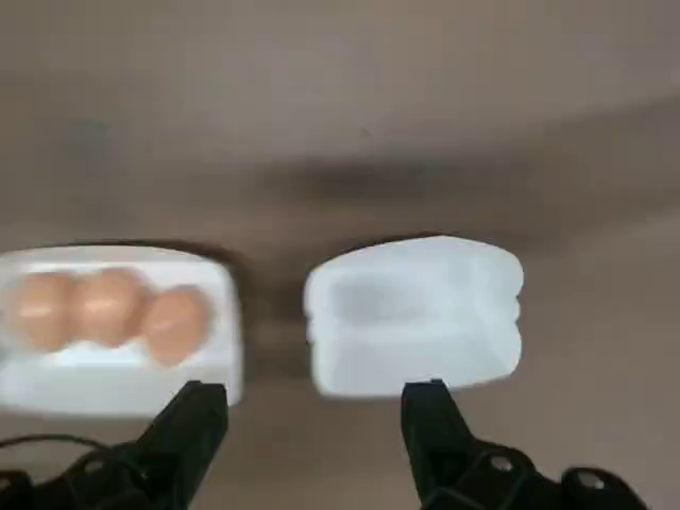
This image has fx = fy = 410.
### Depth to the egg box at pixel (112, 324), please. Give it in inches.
approximately 10.9 inches

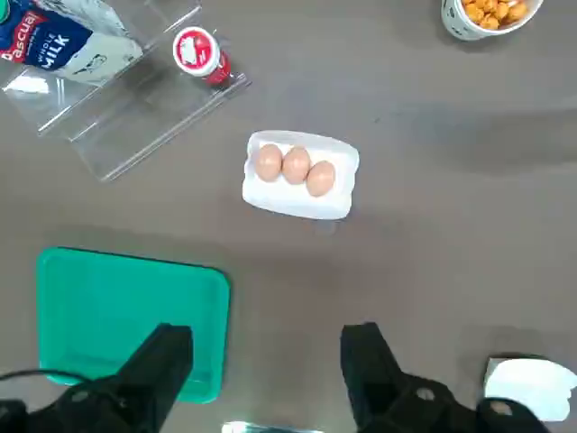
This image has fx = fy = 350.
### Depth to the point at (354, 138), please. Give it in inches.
approximately 21.9 inches

